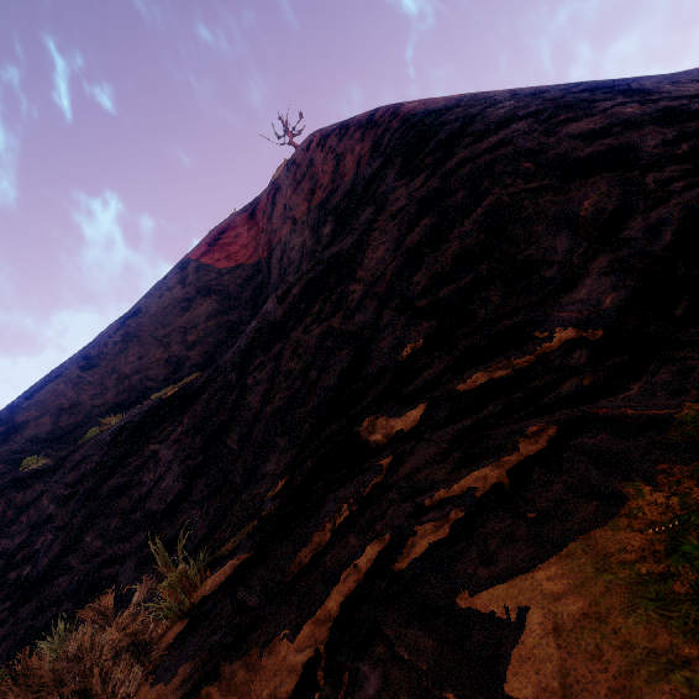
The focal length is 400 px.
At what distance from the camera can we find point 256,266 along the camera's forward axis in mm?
12878

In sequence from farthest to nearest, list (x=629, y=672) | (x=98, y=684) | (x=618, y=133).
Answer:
(x=618, y=133)
(x=98, y=684)
(x=629, y=672)

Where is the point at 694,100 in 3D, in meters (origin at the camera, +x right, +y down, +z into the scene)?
(3.44, -2.49, 4.12)

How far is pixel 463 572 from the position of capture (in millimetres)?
1379

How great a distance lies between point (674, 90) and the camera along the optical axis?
443cm

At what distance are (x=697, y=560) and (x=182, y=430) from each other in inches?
275

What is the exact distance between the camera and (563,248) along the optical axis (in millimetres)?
3321

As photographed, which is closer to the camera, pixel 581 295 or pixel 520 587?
pixel 520 587

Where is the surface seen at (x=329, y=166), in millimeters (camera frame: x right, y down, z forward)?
(-548, -4734, 10265)

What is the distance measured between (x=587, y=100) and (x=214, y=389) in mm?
6682

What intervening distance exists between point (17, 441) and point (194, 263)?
788 centimetres

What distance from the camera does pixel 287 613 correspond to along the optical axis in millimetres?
1789

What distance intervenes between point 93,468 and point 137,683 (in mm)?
7306

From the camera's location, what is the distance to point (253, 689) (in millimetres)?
1494

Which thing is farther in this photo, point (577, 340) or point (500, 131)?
point (500, 131)

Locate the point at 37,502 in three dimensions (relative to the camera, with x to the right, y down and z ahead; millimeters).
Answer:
(-6701, 3270, 8188)

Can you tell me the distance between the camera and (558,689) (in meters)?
0.94

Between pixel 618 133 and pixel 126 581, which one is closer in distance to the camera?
pixel 618 133

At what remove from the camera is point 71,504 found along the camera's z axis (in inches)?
291

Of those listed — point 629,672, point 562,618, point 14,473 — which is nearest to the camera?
point 629,672

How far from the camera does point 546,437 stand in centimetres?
174

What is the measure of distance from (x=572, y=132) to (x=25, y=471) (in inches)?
504

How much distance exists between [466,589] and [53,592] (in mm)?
6892
